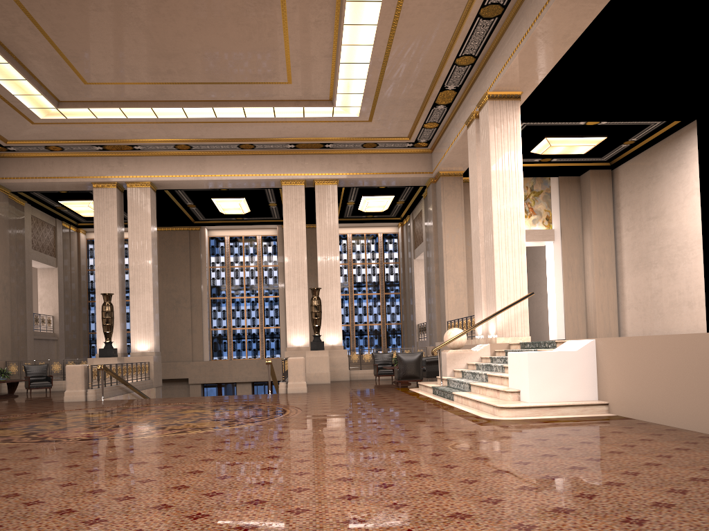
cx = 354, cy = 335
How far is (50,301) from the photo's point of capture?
23194mm

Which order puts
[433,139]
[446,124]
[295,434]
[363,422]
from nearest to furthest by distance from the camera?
[295,434] < [363,422] < [446,124] < [433,139]

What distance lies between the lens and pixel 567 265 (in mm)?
19740

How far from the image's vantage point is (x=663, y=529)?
2.92m

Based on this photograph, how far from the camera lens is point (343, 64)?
13.6 m

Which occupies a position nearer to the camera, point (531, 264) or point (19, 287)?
point (19, 287)

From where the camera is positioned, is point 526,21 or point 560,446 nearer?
point 560,446

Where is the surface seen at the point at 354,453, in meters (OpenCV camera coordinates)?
(0.00, 1.05, 5.38)

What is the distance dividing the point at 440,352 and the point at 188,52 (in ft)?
27.4

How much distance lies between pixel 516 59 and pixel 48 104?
1131 cm

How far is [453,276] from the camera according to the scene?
18744mm

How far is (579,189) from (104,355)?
15512 millimetres

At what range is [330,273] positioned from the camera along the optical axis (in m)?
19.2

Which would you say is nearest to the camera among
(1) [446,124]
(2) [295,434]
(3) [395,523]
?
(3) [395,523]

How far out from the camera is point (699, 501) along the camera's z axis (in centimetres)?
341

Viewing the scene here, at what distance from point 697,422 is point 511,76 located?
879cm

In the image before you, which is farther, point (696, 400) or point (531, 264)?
point (531, 264)

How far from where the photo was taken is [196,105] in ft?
51.4

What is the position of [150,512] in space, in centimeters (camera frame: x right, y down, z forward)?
(-119, 104, 357)

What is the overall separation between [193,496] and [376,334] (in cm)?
2279

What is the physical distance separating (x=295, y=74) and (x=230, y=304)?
13.4 meters

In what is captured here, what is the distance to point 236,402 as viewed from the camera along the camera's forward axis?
11752 mm

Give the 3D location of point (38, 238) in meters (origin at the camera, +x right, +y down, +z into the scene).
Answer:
(-11.30, -3.46, 21.82)
